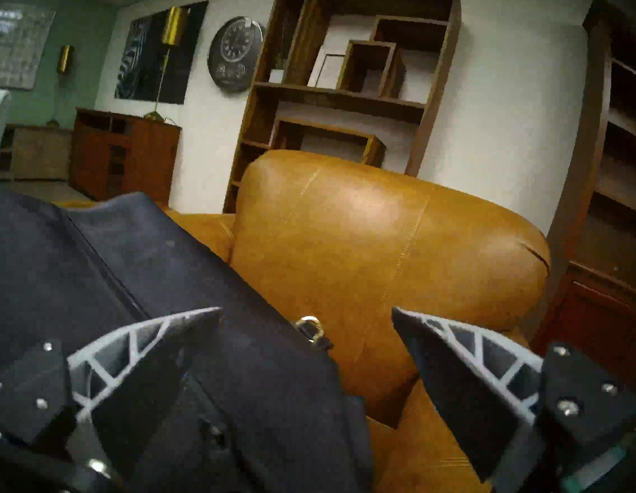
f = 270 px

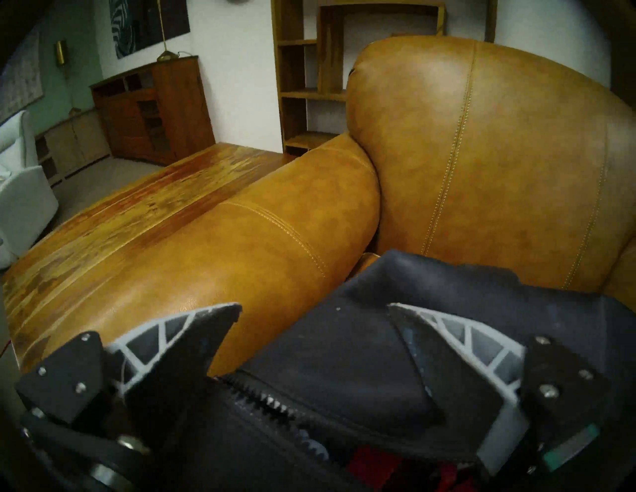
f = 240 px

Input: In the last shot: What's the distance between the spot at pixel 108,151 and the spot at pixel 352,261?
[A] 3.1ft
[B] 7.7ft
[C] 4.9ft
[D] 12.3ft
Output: D
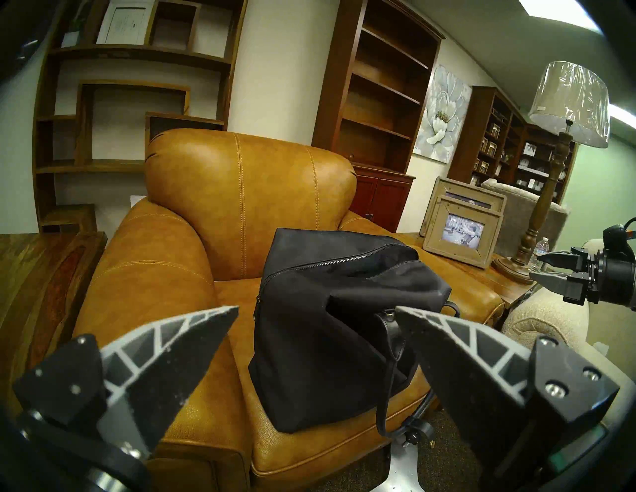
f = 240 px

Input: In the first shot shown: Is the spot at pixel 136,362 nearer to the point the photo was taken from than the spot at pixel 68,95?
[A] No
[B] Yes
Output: B
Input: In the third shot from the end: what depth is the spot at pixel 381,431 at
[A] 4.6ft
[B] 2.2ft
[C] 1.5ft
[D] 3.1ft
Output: C
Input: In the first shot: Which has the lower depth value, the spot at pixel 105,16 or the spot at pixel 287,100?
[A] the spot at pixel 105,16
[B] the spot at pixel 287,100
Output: B
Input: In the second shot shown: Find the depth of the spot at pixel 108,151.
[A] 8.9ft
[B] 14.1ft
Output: A
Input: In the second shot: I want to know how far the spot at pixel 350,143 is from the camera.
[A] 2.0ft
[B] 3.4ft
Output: A
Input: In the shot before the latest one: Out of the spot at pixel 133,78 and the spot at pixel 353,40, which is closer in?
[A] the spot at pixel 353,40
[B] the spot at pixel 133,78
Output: A
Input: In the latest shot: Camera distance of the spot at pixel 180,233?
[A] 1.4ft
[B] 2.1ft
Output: B
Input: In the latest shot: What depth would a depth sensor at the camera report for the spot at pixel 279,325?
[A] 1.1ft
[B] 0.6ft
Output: A
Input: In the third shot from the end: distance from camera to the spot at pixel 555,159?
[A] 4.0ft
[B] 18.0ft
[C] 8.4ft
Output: A
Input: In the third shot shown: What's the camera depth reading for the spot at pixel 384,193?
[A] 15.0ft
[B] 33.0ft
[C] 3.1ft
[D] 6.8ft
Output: D
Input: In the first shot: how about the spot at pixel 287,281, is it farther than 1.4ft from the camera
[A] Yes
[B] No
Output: A
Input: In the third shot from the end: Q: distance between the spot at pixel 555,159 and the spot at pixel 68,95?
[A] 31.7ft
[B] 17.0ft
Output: B
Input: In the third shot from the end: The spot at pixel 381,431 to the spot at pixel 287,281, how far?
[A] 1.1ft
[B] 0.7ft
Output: A
